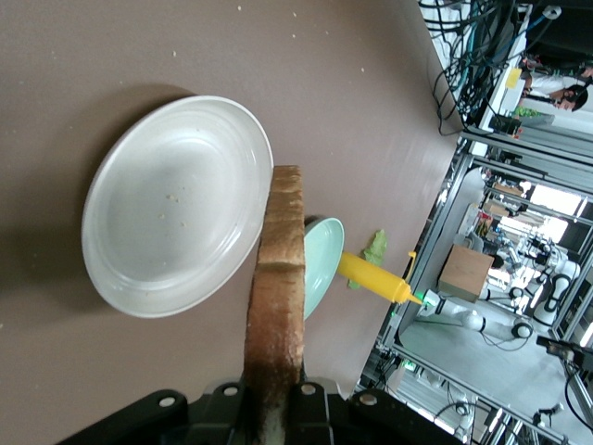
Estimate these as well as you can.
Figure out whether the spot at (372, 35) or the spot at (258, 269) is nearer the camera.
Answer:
the spot at (258, 269)
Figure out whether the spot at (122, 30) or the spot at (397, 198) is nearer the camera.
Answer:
the spot at (122, 30)
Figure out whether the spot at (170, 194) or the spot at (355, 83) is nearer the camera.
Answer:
the spot at (170, 194)
